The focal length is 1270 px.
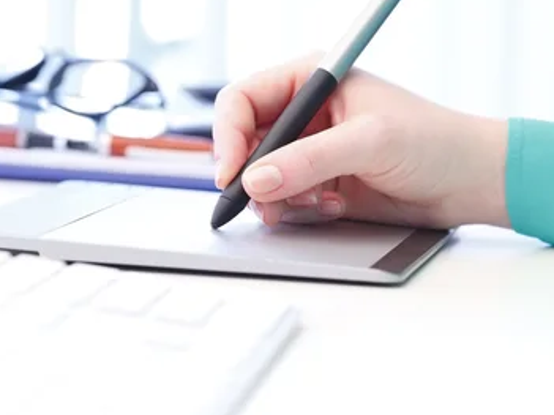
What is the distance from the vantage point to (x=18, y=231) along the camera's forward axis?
0.64 meters

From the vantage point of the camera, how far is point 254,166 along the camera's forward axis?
670 mm

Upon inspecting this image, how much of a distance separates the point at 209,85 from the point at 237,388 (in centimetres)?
87

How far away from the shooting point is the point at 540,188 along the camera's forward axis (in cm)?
75

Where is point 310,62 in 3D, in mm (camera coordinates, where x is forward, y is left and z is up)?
(793, -21, 91)

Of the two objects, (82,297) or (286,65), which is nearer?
(82,297)

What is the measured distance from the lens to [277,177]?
0.67 meters

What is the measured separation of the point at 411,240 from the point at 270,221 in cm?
8

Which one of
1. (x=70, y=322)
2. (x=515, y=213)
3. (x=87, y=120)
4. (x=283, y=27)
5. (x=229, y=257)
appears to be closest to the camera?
(x=70, y=322)

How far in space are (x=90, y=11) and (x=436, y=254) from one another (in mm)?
1151

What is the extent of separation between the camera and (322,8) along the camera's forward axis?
1697mm

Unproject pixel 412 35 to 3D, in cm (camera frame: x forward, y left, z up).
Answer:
(168, -18, 23)

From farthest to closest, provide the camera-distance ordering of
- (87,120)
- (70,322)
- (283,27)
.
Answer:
(283,27), (87,120), (70,322)

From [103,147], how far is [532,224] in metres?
0.34

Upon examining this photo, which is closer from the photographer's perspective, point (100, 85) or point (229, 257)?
point (229, 257)

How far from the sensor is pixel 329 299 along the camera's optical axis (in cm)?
57

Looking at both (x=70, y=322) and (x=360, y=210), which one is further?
(x=360, y=210)

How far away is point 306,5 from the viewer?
5.57 ft

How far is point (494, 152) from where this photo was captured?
75cm

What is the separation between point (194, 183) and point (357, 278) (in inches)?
11.0

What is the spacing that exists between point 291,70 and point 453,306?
0.28 m

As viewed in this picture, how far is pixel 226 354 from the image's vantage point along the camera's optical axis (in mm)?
416

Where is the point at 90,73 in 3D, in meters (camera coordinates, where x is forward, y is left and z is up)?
(1.20, 0.18, 0.13)
